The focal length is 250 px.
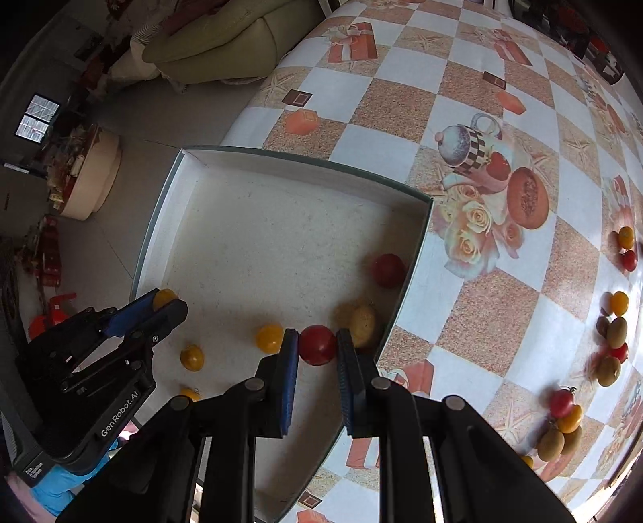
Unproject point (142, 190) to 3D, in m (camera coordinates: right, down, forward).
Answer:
(-1.029, -0.501, 1.141)

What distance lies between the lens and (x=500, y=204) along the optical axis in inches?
5.38

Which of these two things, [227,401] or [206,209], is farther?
[206,209]

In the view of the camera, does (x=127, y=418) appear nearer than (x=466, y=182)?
Yes

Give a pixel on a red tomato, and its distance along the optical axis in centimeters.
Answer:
(317, 344), 10.9 centimeters

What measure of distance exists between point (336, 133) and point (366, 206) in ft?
0.242

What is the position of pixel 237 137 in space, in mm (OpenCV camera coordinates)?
(-76, -132, 205)

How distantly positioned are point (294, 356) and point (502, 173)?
191mm

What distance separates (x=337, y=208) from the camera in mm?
169

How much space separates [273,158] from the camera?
0.156 meters

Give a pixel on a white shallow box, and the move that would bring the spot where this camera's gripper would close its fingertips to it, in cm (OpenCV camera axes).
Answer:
[281, 165], offset (-2.5, -11.4, 3.3)

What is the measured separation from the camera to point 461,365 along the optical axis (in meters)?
0.137

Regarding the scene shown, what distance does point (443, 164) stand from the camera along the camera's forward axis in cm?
15.3

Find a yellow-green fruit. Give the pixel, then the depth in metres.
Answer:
(363,319), 0.137 metres

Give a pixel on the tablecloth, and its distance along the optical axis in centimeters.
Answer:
(482, 241), 14.0 centimeters

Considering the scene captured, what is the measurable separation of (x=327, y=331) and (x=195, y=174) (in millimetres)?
197

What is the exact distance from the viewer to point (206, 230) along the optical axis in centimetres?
20.1

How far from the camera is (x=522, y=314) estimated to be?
12.6cm

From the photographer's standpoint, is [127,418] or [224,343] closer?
[127,418]

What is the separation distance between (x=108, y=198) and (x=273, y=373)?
2067 millimetres

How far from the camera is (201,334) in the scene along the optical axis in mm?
192
